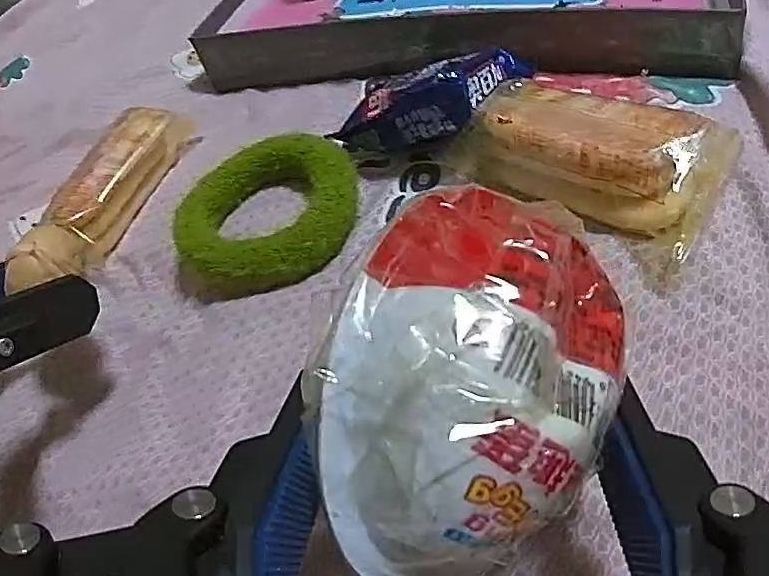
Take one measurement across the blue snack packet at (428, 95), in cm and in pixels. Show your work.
True size ≈ 2.8 cm
Edges: (422, 68), (440, 139)
Size in pixels = √((440 − 422)² + (139 − 68)²) = 73 px
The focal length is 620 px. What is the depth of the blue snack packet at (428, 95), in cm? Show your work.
Distance from the camera = focal length × true size ÷ size in pixels = 620 × 2.8 ÷ 73 = 23.8 cm
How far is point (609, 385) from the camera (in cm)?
9.5
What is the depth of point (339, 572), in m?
0.130
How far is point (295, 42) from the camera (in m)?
0.309
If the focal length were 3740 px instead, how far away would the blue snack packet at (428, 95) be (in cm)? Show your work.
Distance from the camera = focal length × true size ÷ size in pixels = 3740 × 2.8 ÷ 73 = 143.5 cm
